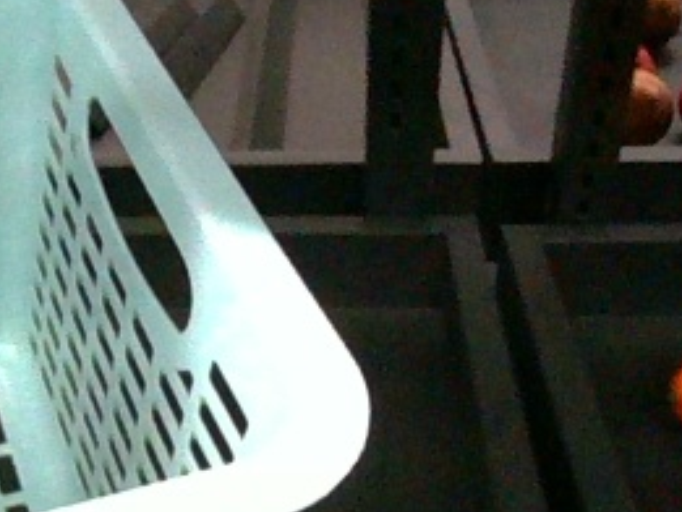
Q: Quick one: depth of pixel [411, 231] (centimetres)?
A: Approximately 71.0 cm
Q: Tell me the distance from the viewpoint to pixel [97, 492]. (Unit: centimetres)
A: Approximately 39.5 cm
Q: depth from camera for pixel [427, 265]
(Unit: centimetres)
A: Approximately 73.7 cm
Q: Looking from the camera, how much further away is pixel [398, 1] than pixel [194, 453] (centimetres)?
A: Approximately 27.0 cm
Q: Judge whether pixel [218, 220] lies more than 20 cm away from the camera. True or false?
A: True
